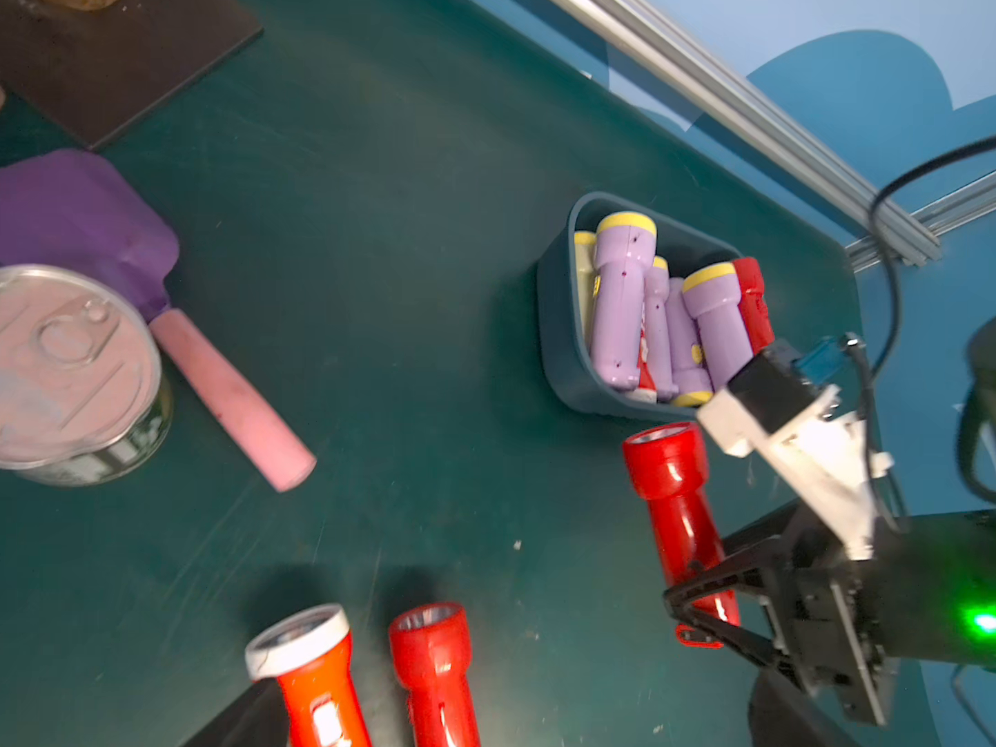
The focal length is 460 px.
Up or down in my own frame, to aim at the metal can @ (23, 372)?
up
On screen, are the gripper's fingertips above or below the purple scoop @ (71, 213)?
below
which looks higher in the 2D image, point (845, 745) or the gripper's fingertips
the gripper's fingertips
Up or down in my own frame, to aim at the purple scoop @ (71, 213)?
up
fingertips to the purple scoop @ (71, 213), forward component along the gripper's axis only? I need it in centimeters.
18.3 cm
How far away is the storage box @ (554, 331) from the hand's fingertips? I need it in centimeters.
28.4 cm
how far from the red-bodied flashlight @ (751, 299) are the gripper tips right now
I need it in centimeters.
41.0 cm
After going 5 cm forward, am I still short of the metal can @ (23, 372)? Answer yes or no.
yes
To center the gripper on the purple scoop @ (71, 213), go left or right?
left
